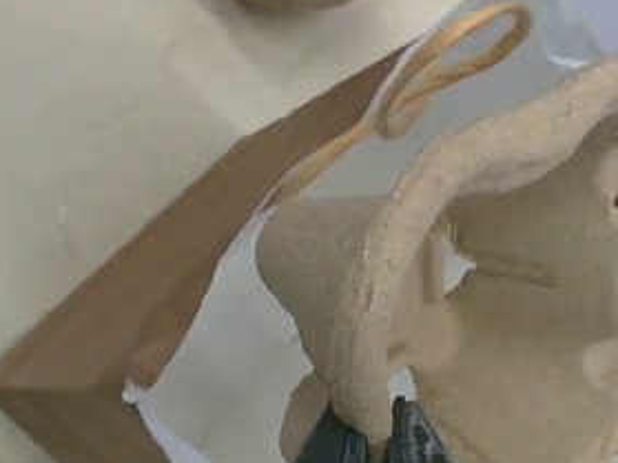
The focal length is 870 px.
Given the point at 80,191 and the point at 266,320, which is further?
the point at 266,320

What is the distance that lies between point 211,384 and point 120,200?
0.117 metres

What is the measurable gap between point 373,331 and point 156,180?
41.0cm

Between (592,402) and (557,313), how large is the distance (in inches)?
0.75

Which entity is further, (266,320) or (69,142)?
(266,320)

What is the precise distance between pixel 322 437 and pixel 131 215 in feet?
1.314

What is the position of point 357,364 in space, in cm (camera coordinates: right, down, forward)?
(0.7, 1.8, 11.8)

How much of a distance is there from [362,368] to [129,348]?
0.142m

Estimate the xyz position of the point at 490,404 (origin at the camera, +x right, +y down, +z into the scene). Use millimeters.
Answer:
(36, 34, 170)

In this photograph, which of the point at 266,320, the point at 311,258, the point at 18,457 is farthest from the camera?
the point at 266,320

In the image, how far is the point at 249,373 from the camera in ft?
1.712

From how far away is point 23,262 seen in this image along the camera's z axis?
1.549 ft

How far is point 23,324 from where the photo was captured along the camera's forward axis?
0.467 metres

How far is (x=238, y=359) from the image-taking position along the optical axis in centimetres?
52.0

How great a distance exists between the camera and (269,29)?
1.852 feet

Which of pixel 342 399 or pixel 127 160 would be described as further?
pixel 127 160

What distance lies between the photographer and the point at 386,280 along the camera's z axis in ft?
0.388

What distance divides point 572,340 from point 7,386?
0.280m

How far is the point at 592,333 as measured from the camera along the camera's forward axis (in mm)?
169

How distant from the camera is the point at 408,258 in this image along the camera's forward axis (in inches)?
4.74

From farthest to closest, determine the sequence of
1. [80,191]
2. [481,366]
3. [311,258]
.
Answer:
[80,191] → [481,366] → [311,258]

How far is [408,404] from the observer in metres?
0.134

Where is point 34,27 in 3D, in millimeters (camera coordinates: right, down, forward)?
(-147, -109, 495)
